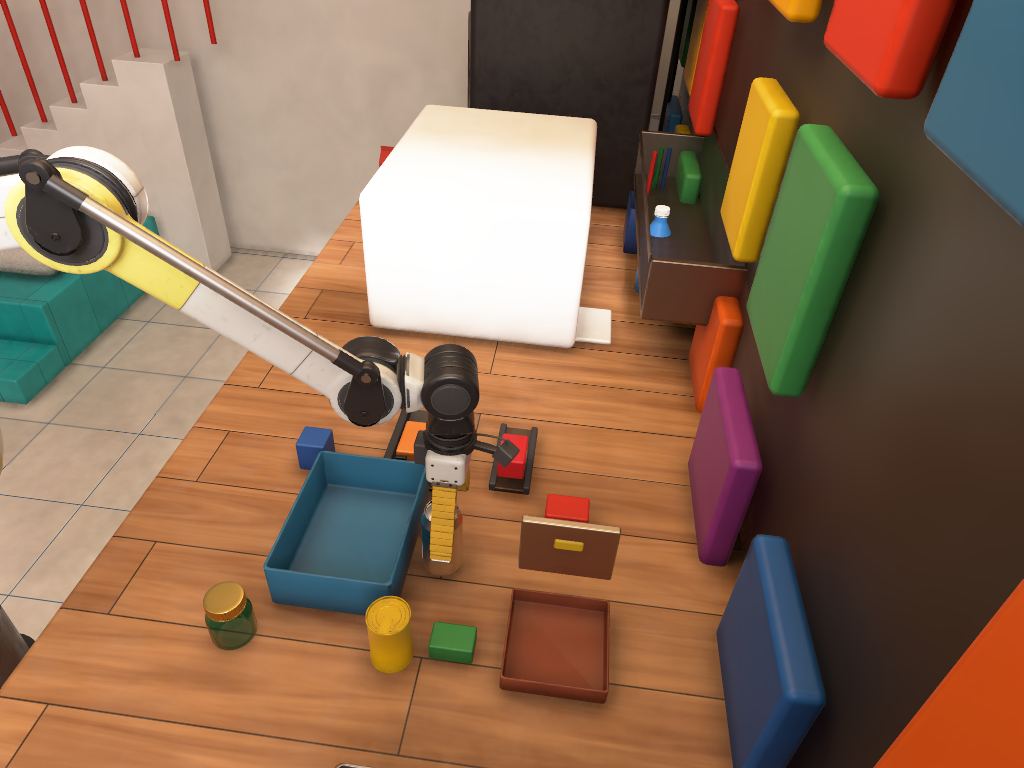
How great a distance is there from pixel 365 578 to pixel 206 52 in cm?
305.7

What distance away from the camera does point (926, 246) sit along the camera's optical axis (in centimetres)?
65.0

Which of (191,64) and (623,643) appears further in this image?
(191,64)

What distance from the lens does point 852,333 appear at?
794 millimetres

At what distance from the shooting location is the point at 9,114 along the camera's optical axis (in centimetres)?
326.8

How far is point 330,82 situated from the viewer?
322.9 centimetres

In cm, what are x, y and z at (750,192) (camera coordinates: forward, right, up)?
(112.7, 38.2, 30.7)

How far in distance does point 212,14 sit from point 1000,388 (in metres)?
3.498

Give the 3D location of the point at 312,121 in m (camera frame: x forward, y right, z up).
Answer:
(3.349, -0.949, 1.249)

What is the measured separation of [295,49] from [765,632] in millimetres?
3217

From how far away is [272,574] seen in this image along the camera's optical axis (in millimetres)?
962

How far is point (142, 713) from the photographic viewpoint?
0.874 metres

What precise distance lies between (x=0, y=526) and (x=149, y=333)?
1.123 m

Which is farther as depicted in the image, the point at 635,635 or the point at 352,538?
the point at 352,538

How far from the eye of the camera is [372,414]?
816 millimetres

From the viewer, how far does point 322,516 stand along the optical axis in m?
1.132

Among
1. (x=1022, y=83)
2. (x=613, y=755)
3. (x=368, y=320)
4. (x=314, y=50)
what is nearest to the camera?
(x=1022, y=83)

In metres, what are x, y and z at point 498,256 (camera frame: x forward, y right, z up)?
(1.421, -0.027, 0.257)

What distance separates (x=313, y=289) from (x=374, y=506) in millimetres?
736

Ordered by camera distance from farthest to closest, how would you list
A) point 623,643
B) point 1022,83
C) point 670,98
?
point 670,98 > point 623,643 > point 1022,83

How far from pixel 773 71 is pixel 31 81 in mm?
3320

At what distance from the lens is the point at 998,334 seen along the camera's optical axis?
52.8cm

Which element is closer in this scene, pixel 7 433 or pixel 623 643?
pixel 623 643
